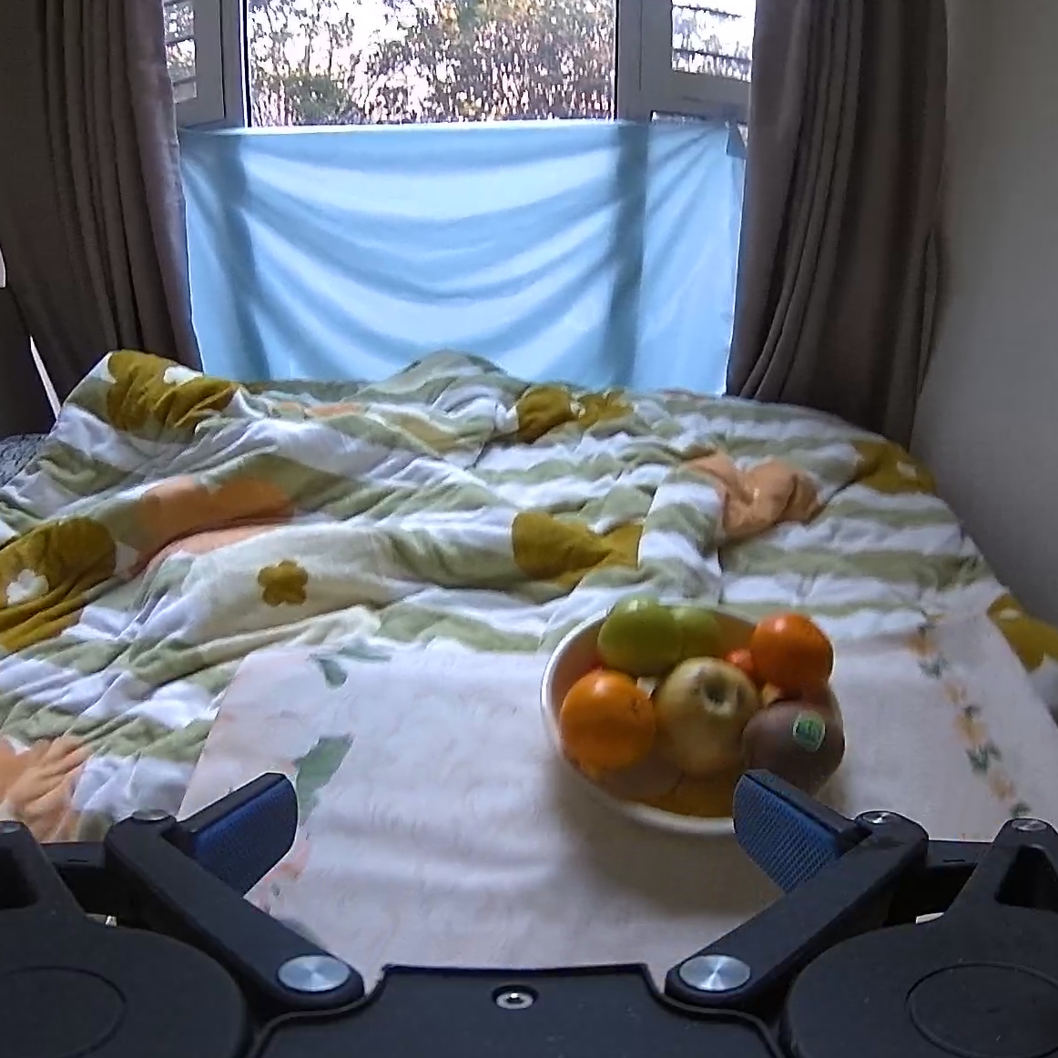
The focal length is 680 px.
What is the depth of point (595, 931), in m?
0.33
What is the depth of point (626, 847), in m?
0.37
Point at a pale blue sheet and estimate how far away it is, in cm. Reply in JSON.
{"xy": [576, 253], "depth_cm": 136.2}
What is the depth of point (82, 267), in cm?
110.7
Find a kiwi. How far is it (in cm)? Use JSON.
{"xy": [794, 737], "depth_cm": 34.0}
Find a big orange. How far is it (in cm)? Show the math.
Pixel: (606, 717)
Edge pixels: (591, 672), (620, 766)
Apparent span = sqrt((620 - 591)**2 + (766 - 672)**2) = 98 px
Actual span ~ 5.5 cm
Distance = focal length * actual span / apparent span = 680 * 5.5 / 98 = 38.2 cm
